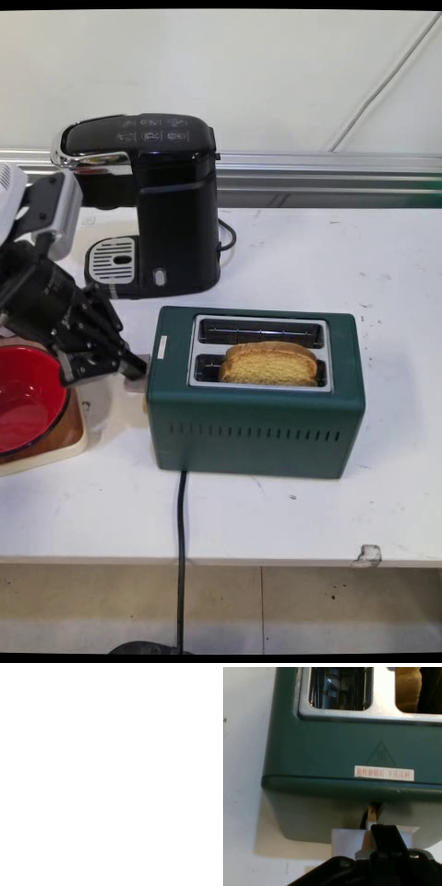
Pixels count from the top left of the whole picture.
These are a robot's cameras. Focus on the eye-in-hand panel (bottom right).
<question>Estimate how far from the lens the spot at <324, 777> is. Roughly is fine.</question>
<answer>Roughly 18 cm.</answer>
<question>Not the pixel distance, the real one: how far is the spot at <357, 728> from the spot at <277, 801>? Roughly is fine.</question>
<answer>Around 6 cm.</answer>
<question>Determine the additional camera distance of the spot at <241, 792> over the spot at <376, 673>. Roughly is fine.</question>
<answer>The spot at <241, 792> is 16 cm farther back.</answer>
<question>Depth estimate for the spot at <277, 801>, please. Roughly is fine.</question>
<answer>Roughly 20 cm.</answer>
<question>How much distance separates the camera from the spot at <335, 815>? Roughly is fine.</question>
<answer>It's roughly 22 cm from the lens.</answer>
